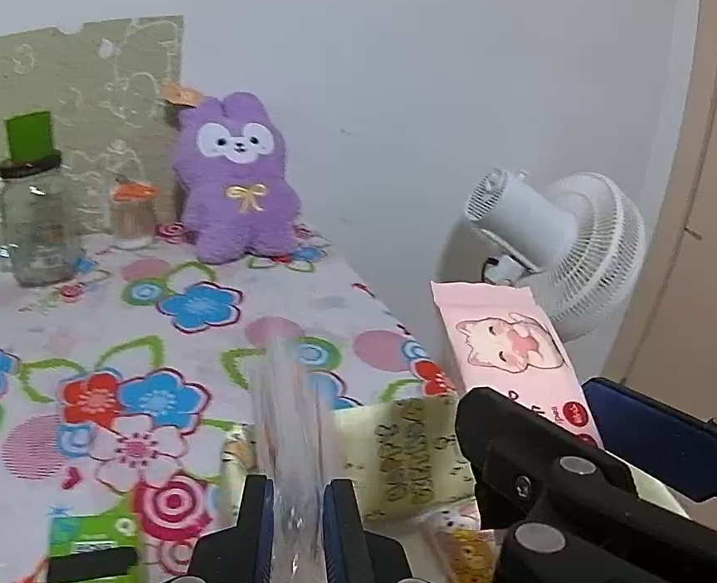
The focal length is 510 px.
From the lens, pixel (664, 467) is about 11.1 cm away.
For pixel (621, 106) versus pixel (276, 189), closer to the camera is pixel (276, 189).
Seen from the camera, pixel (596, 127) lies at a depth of 91.4 cm.
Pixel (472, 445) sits 11.9 cm from the camera.
